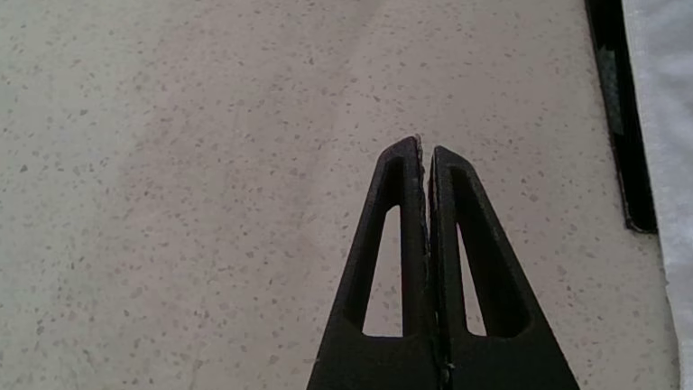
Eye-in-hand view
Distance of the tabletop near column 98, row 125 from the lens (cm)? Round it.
34 cm
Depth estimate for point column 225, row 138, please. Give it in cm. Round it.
33 cm
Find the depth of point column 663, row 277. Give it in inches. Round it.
11 in
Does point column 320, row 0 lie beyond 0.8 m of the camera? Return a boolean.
false
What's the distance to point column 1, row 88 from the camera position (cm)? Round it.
36 cm
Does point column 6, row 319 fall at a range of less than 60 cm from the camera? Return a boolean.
true
